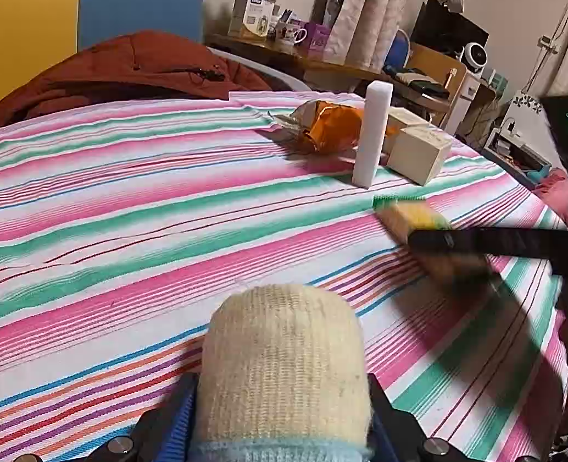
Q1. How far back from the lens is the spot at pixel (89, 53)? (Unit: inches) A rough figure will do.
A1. From where the picture was taken, the spot at pixel (89, 53) is about 15 inches away.

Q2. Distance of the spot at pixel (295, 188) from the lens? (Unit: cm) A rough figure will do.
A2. The spot at pixel (295, 188) lies at roughly 28 centimetres from the camera.

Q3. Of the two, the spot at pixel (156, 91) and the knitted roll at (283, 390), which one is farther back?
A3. Checking the spot at pixel (156, 91) against the knitted roll at (283, 390), the farther from the camera turns out to be the spot at pixel (156, 91).

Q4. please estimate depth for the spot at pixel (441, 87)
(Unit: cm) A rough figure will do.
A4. The estimated depth of the spot at pixel (441, 87) from the camera is 170 centimetres.

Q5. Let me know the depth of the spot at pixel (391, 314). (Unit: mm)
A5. Looking through the camera, the spot at pixel (391, 314) is about 180 millimetres away.

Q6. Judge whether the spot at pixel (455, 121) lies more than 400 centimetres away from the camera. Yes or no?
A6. No

